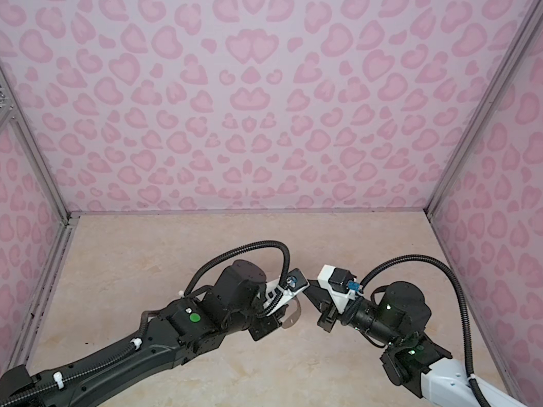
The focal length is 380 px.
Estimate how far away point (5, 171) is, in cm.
97.3
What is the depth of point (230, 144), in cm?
107.8
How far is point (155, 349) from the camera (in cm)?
50.0
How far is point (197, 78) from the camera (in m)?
0.933
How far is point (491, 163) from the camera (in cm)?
99.9
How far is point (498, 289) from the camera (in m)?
0.985
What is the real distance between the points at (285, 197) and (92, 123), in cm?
60.2
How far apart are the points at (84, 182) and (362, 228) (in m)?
0.867
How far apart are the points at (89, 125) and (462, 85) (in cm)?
95.0
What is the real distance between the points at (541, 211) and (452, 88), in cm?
35.8
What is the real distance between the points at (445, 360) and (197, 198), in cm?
83.6
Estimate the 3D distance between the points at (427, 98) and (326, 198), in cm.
38.8
